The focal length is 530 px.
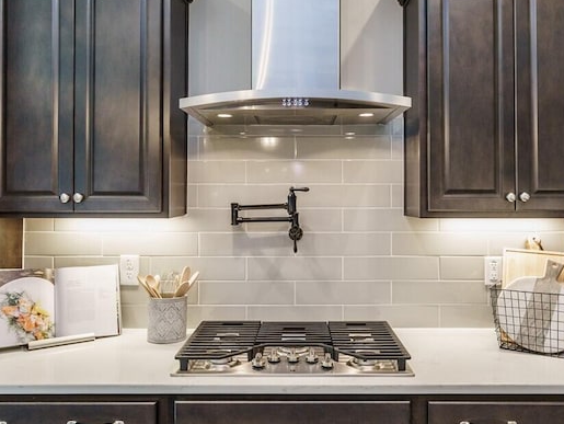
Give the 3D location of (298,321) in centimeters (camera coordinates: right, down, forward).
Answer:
(7, 46, 225)

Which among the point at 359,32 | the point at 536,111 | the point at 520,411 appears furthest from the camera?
the point at 359,32

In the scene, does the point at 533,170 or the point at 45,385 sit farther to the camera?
the point at 533,170

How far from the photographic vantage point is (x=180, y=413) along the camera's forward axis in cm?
159

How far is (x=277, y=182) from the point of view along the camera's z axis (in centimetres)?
225

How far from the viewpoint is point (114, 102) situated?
1929mm

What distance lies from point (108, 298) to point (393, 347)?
3.70 feet

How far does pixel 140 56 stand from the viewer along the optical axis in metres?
1.93

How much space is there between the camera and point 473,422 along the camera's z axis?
1567 mm

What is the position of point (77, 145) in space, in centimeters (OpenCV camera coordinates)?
(-74, -24, 193)

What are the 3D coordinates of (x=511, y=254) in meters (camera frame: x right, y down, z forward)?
(0.90, 0.17, 2.05)

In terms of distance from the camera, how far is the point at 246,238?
7.42ft

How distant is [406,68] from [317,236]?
789 millimetres

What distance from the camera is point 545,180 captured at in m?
1.89

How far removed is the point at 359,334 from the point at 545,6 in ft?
4.52

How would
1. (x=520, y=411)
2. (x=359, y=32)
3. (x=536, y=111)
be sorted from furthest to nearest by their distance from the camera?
(x=359, y=32), (x=536, y=111), (x=520, y=411)

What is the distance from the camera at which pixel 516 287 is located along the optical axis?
1.93m

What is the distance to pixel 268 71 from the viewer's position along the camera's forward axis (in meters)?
1.98

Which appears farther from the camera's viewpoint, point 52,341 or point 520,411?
point 52,341

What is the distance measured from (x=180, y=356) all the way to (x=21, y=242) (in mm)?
1017

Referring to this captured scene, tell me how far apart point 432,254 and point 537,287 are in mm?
457

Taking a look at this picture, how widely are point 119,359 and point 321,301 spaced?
846 millimetres

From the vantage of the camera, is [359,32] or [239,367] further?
[359,32]
